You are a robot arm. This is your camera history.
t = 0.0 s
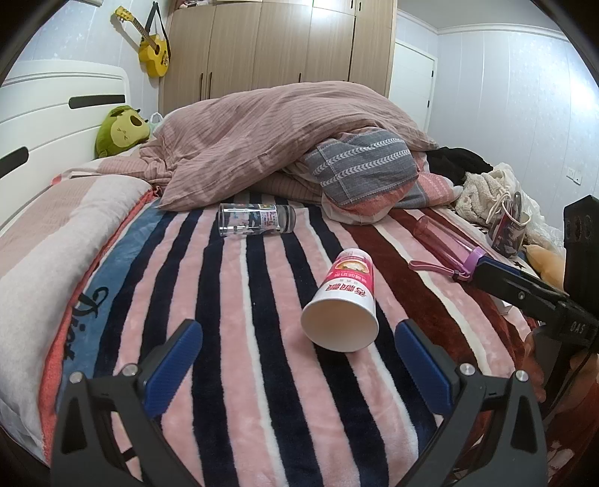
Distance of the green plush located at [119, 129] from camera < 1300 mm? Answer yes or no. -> yes
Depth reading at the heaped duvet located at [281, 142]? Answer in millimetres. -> 487 mm
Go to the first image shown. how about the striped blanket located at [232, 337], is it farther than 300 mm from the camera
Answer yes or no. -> no
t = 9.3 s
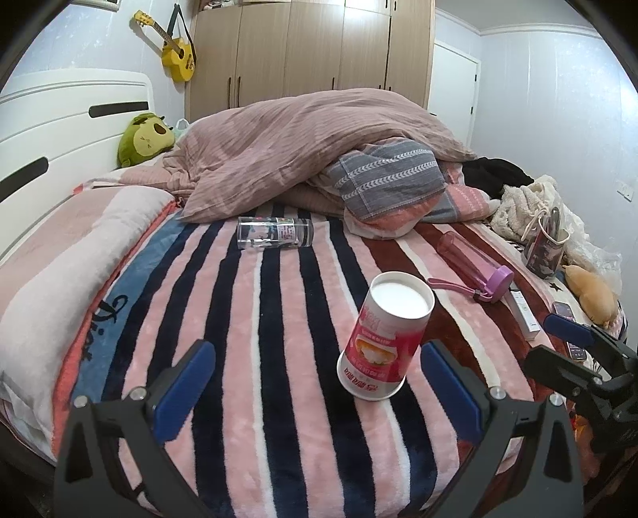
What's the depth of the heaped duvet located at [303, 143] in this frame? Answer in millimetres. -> 526 mm
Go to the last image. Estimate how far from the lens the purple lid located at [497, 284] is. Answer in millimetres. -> 329 mm
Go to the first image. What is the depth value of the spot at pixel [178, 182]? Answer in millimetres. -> 473 mm
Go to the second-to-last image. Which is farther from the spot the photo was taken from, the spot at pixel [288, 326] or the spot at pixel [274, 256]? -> the spot at pixel [274, 256]
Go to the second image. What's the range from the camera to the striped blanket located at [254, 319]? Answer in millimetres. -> 311 mm
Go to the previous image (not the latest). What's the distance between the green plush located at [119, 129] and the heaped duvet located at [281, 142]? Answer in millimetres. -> 816 mm
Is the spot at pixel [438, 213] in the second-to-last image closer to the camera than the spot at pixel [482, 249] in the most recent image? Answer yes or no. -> no
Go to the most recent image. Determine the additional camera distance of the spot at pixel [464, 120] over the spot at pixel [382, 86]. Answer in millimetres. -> 622 mm
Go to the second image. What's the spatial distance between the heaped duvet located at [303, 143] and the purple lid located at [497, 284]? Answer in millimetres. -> 507 mm
